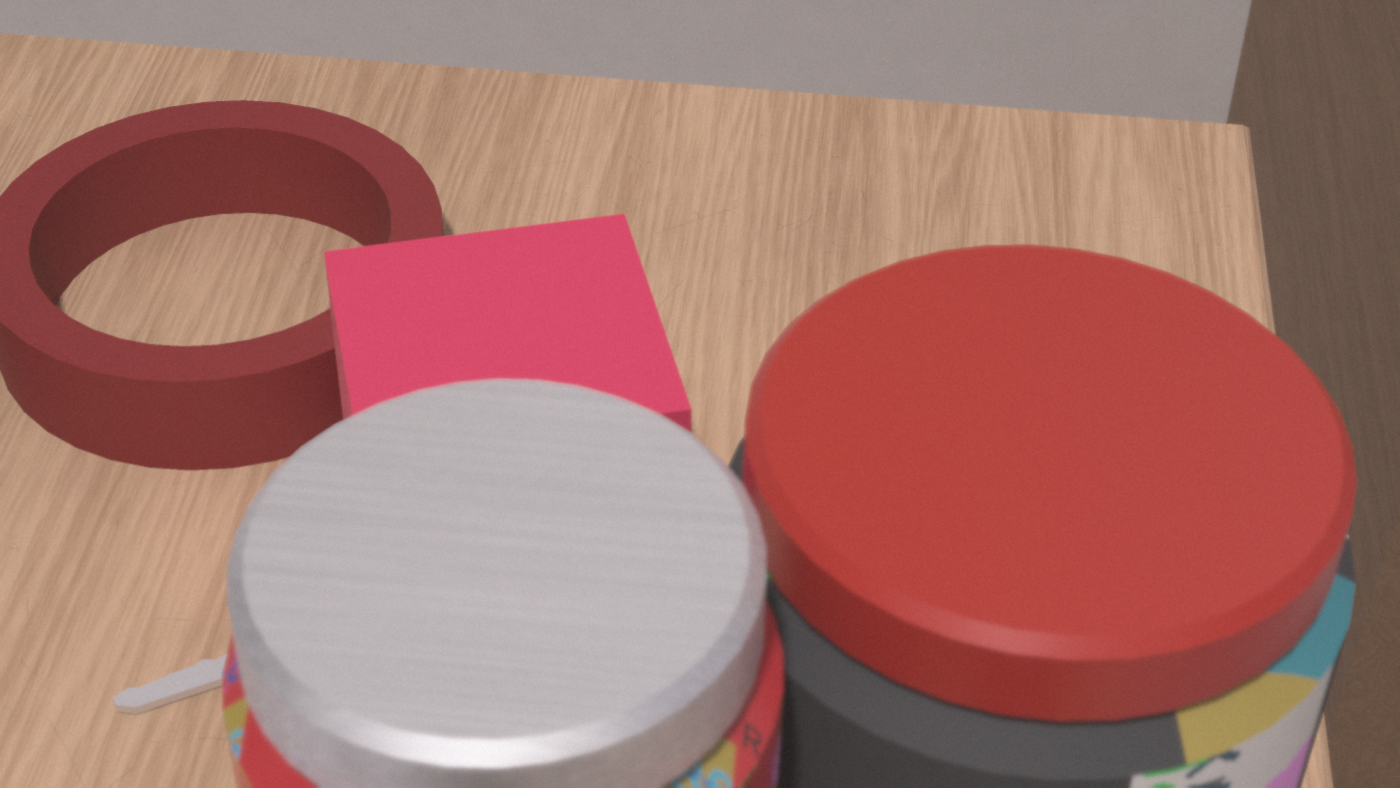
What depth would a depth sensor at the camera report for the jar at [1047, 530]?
0.284 m
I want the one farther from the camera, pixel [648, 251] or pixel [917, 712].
pixel [648, 251]
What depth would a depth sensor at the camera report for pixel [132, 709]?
0.418 m
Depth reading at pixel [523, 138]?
0.557 m
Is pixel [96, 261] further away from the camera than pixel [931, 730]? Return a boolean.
true
